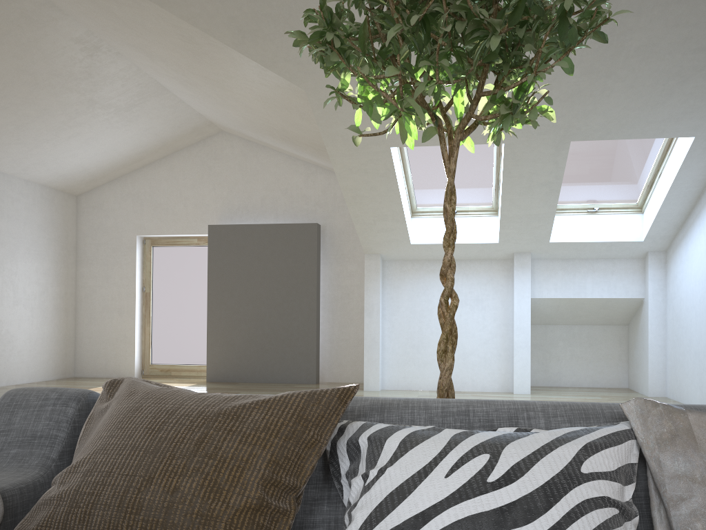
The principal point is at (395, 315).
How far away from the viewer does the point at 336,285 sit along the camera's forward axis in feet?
28.9

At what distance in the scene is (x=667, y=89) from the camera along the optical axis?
4.84 m

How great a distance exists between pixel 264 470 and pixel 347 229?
26.1 feet

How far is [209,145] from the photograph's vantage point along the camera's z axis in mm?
9103

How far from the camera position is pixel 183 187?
9.15 meters

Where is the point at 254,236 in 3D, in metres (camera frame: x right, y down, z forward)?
(-1.99, -1.12, 8.65)

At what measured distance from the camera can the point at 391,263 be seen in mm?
7835

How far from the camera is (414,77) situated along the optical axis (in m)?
1.50

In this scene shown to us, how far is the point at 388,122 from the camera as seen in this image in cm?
539

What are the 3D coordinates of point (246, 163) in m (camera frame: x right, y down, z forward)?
(-2.19, -2.24, 9.02)

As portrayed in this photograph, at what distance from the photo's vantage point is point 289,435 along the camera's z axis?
103 cm

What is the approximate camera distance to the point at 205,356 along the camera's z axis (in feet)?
30.4

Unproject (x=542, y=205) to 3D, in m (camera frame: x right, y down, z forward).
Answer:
(1.56, -1.17, 6.46)

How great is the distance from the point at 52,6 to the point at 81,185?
4015 mm

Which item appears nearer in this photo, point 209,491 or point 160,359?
point 209,491

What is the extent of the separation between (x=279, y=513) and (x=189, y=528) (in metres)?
0.14

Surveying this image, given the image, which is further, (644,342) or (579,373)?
(579,373)

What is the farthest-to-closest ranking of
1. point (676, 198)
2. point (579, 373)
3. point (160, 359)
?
point (160, 359) → point (579, 373) → point (676, 198)

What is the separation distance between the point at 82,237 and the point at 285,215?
323cm

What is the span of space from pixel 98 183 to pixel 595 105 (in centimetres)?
742

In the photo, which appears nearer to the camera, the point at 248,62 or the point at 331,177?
the point at 248,62

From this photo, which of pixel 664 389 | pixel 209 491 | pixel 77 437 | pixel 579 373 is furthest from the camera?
pixel 579 373

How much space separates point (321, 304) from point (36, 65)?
4371 millimetres
